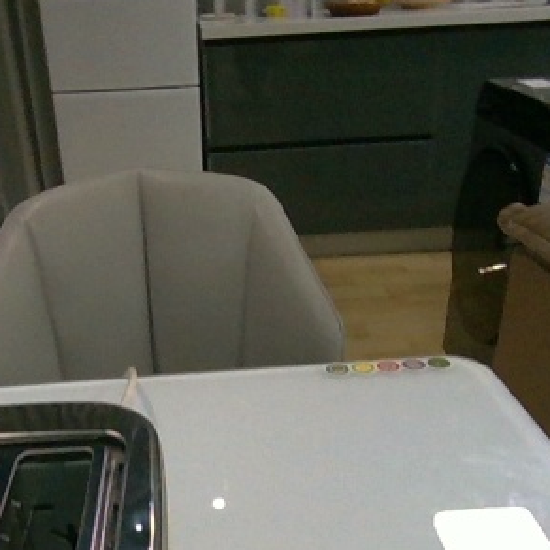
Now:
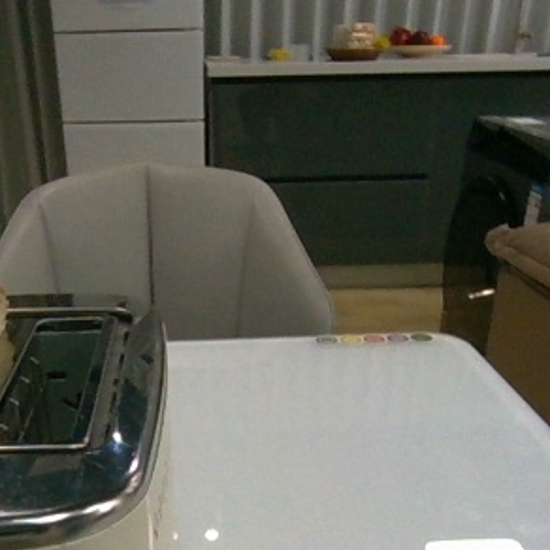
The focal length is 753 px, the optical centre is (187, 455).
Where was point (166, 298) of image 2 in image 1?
[165, 314]
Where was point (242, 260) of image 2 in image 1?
[244, 273]
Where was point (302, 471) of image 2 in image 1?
[315, 544]
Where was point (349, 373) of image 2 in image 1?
[362, 412]
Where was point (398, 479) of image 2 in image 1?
out of view
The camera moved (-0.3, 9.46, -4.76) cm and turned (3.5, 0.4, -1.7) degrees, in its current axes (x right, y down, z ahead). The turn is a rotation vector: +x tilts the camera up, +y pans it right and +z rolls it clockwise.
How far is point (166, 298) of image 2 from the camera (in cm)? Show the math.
Match in image 1: (165, 314)
Lens distortion: small
Corrected for the turn = (165, 314) rotated by (-3.5, -0.4, 1.7) degrees = (163, 360)
Parallax in y = 360 - 298 = 62 px
Pixels from centre = 360 - 455 = -95 px
Depth = (focal length * move down - pixels from centre * move ahead) / parallax = (753 * 9.46 - (-95) * (-4.76)) / 62 = (7123.38 - 452.2) / 62 = 6671.18 / 62 = 107.6 cm
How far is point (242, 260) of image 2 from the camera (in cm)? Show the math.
Match in image 1: (244, 273)
Lens distortion: small
Corrected for the turn = (244, 273) rotated by (-3.5, -0.4, 1.7) degrees = (243, 323)
Parallax in y = 323 - 260 = 63 px
Pixels from centre = 323 - 455 = -132 px
Depth = (focal length * move down - pixels from centre * move ahead) / parallax = (753 * 9.46 - (-132) * (-4.76)) / 63 = (7123.38 - 628.32) / 63 = 6495.06 / 63 = 103.1 cm
